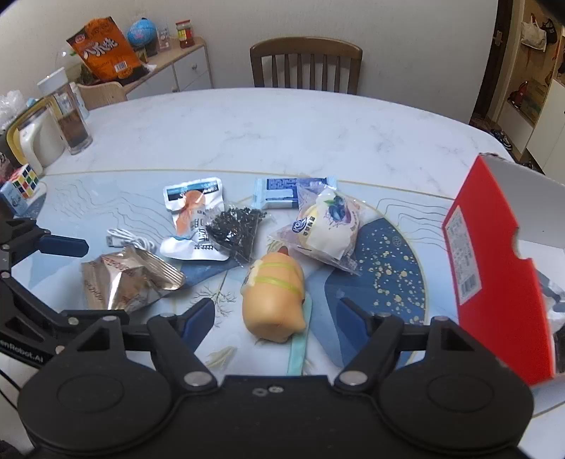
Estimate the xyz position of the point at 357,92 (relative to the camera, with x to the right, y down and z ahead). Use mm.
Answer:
(334, -606, 1020)

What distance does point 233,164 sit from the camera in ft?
1.135

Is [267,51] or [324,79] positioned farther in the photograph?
[324,79]

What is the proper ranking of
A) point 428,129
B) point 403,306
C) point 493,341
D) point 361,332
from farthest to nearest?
1. point 428,129
2. point 403,306
3. point 493,341
4. point 361,332

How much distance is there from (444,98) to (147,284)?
4.233ft

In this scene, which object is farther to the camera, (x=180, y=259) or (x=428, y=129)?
(x=428, y=129)

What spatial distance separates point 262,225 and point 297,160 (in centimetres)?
11.9

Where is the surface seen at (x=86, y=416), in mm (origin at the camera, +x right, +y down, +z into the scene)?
(-39, 37, 31)

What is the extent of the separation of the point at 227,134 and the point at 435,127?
38.8 cm

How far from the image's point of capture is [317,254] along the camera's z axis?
8.75 inches

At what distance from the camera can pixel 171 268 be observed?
0.218 meters

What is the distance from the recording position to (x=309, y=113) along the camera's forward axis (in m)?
0.436

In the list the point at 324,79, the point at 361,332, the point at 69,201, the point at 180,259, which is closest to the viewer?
the point at 361,332

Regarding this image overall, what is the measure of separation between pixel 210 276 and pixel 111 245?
0.442 ft

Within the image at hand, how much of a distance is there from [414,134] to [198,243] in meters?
0.390

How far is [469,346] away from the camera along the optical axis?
0.197 feet

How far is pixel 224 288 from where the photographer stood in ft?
0.757

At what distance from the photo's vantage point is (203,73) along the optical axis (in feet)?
3.266

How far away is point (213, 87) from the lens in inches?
44.18

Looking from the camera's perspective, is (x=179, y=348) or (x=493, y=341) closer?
(x=179, y=348)

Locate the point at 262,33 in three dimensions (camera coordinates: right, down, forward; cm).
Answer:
(-8.0, -82.2, 87.2)

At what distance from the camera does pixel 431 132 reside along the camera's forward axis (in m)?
0.408

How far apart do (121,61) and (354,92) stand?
88.1 cm
